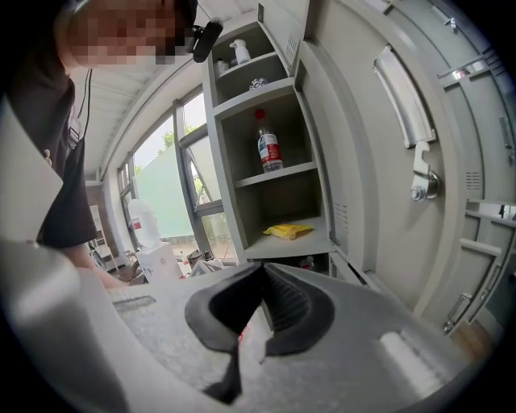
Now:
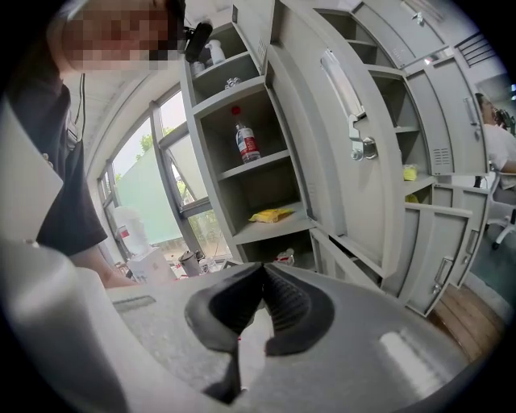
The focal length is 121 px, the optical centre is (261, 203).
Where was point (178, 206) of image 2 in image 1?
[193, 204]
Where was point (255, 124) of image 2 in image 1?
[280, 129]
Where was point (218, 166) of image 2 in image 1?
[236, 172]
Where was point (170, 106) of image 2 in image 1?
[194, 105]
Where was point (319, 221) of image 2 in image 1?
[343, 248]
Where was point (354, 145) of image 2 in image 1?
[416, 180]
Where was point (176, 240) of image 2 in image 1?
[188, 237]
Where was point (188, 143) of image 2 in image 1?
[207, 145]
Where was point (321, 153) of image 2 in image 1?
[361, 174]
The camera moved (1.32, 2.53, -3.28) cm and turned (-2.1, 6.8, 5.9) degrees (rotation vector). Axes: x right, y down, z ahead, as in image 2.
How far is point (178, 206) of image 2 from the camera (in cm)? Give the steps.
In image 1: (193, 204)
Lens distortion: too large to triangulate
Depth ≈ 127.0 cm
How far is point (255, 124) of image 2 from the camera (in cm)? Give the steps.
In image 1: (280, 129)
Lens distortion: too large to triangulate
Depth ≈ 57.6 cm
